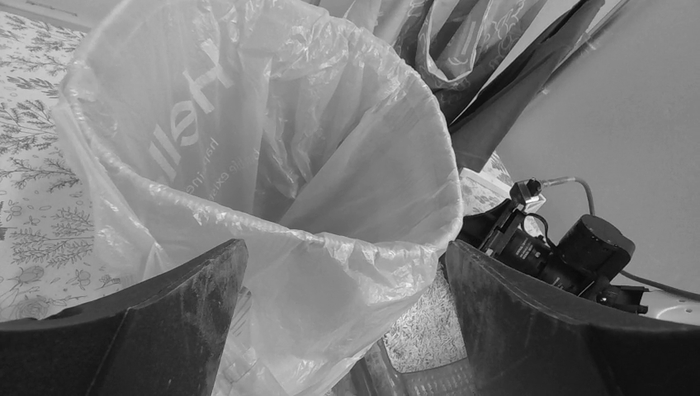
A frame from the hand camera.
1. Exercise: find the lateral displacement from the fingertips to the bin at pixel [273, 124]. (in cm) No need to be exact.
left by 8 centimeters
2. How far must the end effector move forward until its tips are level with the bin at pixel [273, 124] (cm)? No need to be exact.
22 centimeters
